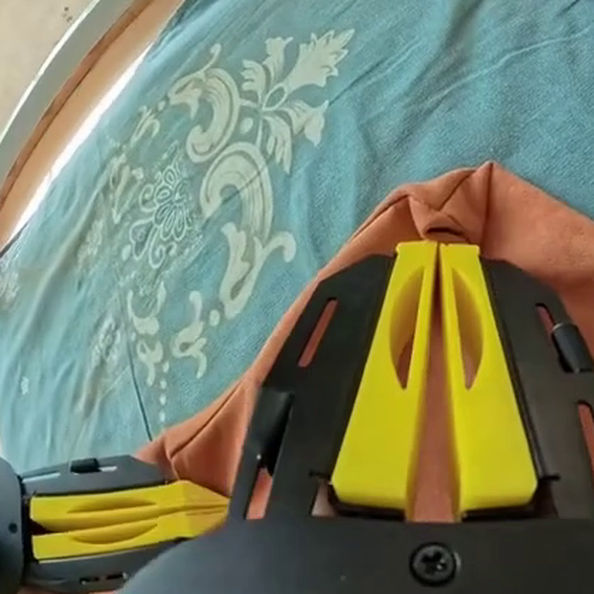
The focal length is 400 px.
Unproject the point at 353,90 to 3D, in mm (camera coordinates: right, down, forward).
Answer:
(36, -157, 279)

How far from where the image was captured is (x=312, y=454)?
0.231 feet

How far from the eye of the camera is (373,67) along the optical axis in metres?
0.274

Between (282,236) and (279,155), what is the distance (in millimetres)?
69

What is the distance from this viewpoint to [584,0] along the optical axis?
18.3 cm

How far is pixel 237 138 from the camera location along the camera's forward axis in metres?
0.336

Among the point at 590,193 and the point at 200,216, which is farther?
the point at 200,216

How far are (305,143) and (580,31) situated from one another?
22.2cm

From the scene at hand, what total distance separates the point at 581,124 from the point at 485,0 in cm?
14.2

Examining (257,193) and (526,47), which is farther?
(257,193)

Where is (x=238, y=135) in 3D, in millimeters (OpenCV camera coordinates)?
(-56, -136, 336)

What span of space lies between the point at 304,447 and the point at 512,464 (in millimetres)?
37

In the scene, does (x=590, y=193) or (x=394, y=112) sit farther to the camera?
(x=394, y=112)

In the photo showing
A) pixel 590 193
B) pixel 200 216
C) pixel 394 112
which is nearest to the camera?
pixel 590 193

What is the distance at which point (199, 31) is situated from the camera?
0.420 metres

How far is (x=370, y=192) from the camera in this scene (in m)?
0.249

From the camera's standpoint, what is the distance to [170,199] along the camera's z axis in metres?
0.354

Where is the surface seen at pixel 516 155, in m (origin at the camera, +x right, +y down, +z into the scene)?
(0.127, -0.085, 0.200)

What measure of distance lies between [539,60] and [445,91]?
0.071 m

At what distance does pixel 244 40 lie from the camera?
0.374m

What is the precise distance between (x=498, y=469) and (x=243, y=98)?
36.6cm

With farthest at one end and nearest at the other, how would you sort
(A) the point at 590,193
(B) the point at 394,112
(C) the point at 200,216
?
(C) the point at 200,216 → (B) the point at 394,112 → (A) the point at 590,193

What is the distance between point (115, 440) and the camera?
14.29 inches
